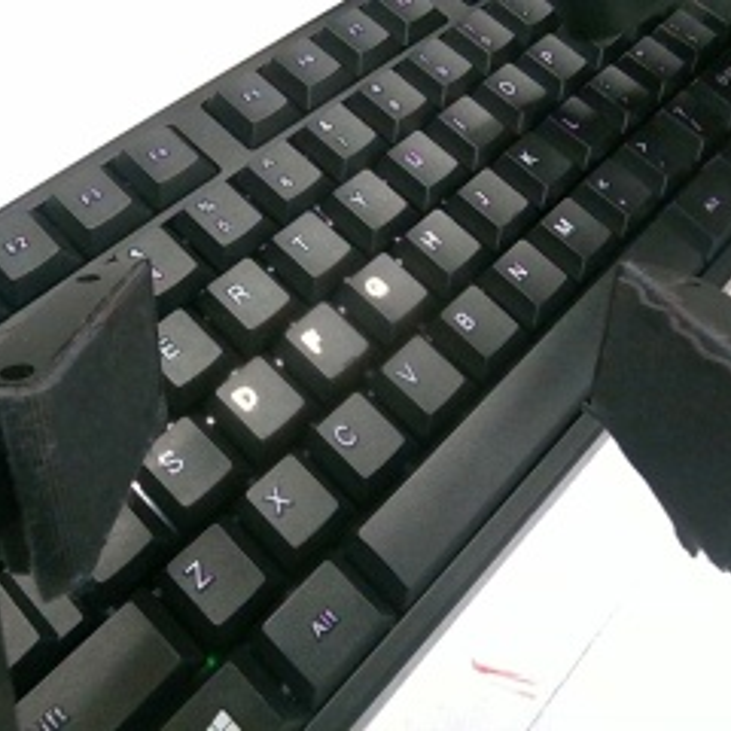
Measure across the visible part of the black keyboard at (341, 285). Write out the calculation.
Real span ≈ 12.8 cm
Endpoints: (216, 80), (501, 545)
Span in the image = √((501 − 216)² + (545 − 80)²) = 545 px
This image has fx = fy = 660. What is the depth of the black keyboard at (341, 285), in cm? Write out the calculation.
Depth = focal length × real span / span in the image = 660 × 12.8 / 545 = 15.5 cm
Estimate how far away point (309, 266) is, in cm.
14.4
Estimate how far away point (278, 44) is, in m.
0.174
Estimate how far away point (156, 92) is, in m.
0.189
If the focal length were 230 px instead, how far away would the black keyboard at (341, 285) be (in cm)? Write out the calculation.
Depth = focal length × real span / span in the image = 230 × 12.8 / 545 = 5.4 cm
